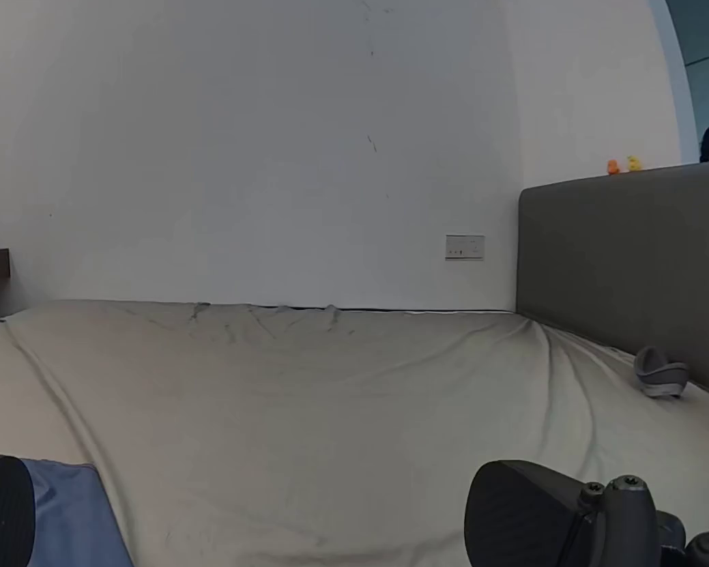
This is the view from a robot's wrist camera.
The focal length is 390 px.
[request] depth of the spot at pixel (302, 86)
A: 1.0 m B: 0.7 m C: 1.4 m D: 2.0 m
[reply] C: 1.4 m
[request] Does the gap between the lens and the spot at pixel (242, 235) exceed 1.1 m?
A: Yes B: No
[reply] A: Yes
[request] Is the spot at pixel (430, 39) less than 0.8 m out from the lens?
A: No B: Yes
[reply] A: No
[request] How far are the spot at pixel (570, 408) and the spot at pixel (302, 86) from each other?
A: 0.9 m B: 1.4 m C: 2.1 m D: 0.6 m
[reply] B: 1.4 m
